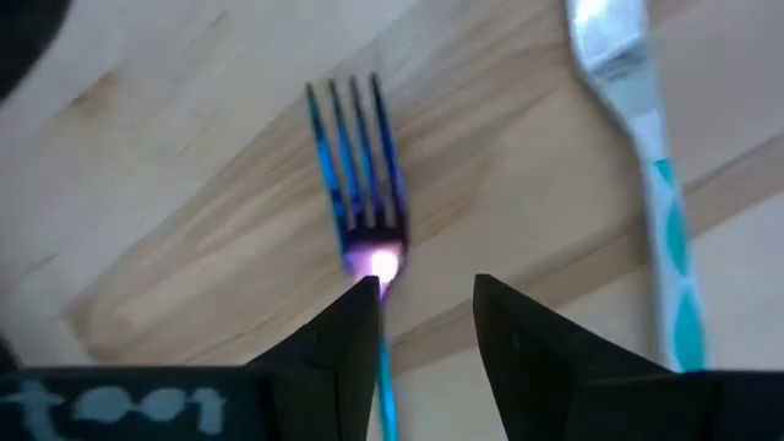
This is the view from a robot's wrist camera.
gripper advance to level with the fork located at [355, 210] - 0.031 m
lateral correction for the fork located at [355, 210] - left: 0.023 m
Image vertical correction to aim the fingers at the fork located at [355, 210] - up
